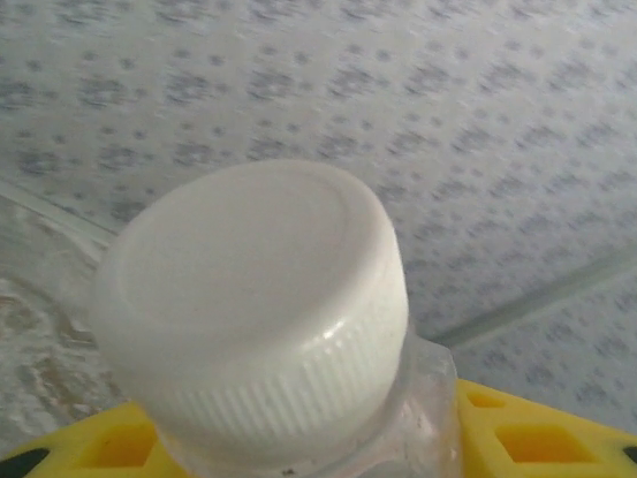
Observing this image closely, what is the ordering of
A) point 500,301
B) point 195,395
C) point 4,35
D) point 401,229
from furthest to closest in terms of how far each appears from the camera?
point 500,301 → point 401,229 → point 4,35 → point 195,395

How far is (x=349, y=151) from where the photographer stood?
56.5cm

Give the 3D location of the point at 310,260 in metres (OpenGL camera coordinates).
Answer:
(-0.001, -0.003, -0.059)

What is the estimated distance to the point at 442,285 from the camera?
0.821 meters

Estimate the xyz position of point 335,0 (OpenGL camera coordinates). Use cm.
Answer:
(1.6, 22.7, -42.6)

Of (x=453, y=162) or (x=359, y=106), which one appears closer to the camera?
(x=359, y=106)

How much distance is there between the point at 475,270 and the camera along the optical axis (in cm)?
79.6

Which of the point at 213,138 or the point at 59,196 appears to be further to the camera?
the point at 59,196

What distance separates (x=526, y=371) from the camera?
83.0 centimetres

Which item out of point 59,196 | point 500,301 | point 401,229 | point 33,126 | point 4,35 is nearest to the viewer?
point 4,35

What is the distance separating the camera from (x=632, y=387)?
28.02 inches

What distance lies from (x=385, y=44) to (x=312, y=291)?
1.525 ft

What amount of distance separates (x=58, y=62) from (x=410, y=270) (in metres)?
0.577

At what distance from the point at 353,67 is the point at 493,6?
0.153 m

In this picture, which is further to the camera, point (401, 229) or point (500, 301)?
point (500, 301)

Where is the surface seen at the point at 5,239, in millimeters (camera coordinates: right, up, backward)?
(-334, 0, -482)

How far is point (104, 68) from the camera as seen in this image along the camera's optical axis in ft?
1.472

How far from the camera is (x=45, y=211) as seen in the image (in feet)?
1.769

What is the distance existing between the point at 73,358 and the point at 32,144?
24.1 cm

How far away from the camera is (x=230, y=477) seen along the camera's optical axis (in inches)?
2.47

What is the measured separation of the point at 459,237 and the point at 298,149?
1.049 feet

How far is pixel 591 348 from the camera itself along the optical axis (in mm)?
776

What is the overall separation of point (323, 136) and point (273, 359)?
1.679 feet
